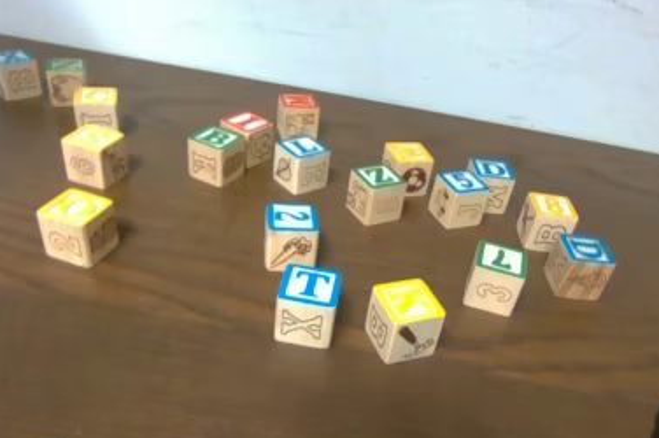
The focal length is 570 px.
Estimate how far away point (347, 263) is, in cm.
35.8
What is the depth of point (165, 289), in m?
0.317
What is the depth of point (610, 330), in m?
0.342
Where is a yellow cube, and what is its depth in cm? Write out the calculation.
Location: (403, 312)
Opposite edges: (398, 281), (411, 358)
Apparent span = √((411 - 398)² + (358 - 281)²) = 78 px
Actual span ≈ 4.1 cm
Distance from the camera = focal length × actual span / apparent span = 570 × 4.1 / 78 = 30.0 cm
